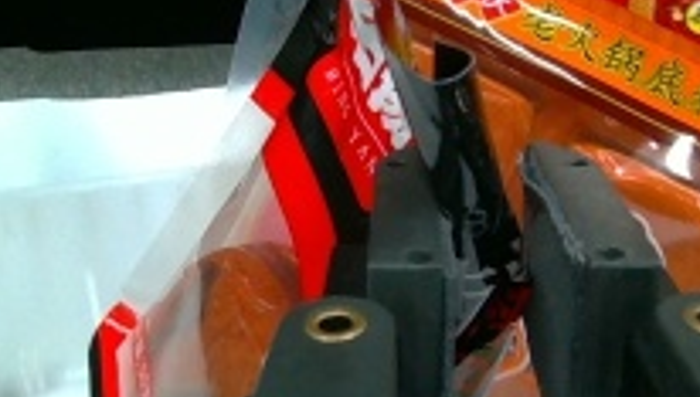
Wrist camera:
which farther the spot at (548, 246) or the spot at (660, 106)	The spot at (660, 106)
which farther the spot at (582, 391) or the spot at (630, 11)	The spot at (630, 11)
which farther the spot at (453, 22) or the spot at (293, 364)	The spot at (453, 22)
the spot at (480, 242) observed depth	94 millimeters
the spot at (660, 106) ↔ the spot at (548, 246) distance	120 millimeters
